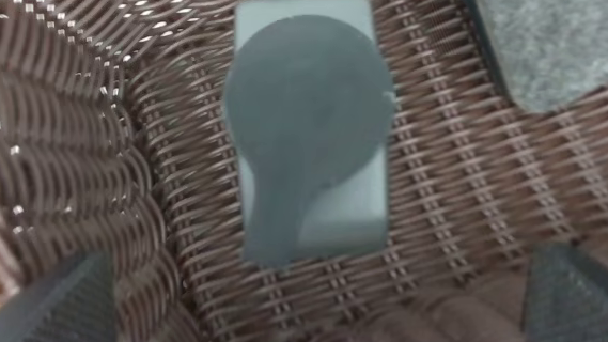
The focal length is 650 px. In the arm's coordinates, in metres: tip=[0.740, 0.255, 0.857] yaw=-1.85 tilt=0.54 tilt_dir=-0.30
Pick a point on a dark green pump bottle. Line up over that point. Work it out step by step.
Dark green pump bottle: pixel (310, 131)
Where the gripper would land: (312, 257)
Error right in the image ≈ -0.001 m
Error up in the image ≈ 0.026 m
Image right, in the arm's axes = (cos(yaw), sin(yaw)) = (cos(-1.85), sin(-1.85)) = (-0.276, -0.961)
Image up, in the arm's axes = (-sin(yaw), cos(yaw)) = (0.961, -0.276)
Move = error right × image right + error up × image up = -0.001 × (-0.276, -0.961) + 0.026 × (0.961, -0.276) = (0.025, -0.006) m
New position = tip + move = (0.740, 0.255) + (0.025, -0.006) = (0.765, 0.249) m
Distance to move = √(0.025² + (-0.006)²) = 0.026 m
Lined up before the move (within 0.02 m)? 0.026 ≥ 0.02, so no
